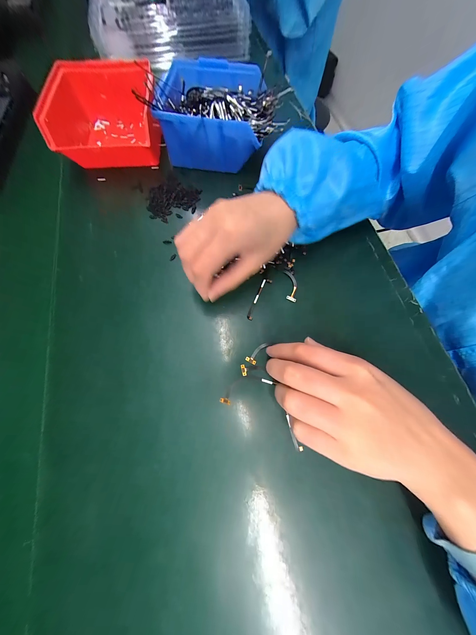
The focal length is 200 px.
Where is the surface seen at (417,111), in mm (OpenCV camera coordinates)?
(182, -208, 206)

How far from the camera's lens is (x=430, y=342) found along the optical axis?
212 millimetres

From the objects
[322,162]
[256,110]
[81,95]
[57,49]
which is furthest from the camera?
[57,49]

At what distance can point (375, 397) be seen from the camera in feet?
0.42

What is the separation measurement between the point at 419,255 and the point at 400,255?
0.02 m

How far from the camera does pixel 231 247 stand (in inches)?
6.46

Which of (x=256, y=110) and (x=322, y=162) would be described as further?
(x=256, y=110)

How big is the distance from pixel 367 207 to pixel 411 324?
0.13 meters

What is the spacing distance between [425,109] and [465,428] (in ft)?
1.02

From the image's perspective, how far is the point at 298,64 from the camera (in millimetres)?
576

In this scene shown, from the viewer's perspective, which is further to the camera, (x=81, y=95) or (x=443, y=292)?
(x=81, y=95)

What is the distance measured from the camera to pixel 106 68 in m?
0.27

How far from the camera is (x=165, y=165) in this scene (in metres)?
0.30

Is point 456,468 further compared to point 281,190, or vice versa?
point 281,190

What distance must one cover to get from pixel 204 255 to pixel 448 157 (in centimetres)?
25.7

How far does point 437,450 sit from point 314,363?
0.09 metres

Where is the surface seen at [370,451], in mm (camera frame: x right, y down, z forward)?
(84, 85, 130)

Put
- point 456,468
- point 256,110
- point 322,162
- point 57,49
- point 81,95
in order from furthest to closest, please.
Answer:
1. point 57,49
2. point 81,95
3. point 256,110
4. point 322,162
5. point 456,468

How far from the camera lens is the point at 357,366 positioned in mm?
139

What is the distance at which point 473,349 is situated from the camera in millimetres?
198

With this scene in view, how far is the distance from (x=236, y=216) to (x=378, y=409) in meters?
0.16

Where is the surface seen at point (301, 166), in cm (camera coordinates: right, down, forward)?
(5.5, -13.1, 17.7)

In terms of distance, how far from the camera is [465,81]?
18.6cm
